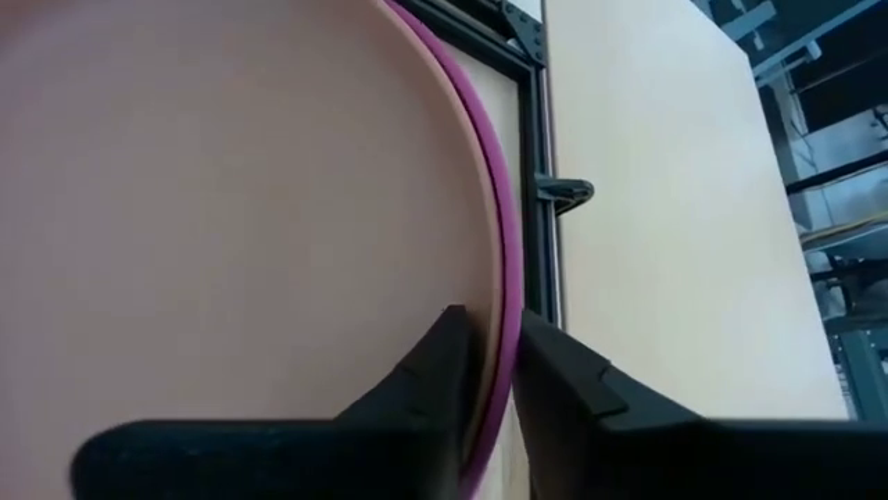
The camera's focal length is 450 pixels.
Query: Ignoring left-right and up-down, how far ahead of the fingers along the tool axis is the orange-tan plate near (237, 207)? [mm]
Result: around 42 millimeters
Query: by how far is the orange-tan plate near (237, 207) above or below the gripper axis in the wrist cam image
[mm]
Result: 20 millimeters up
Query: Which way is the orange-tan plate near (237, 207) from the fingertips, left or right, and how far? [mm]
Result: 78 millimeters left
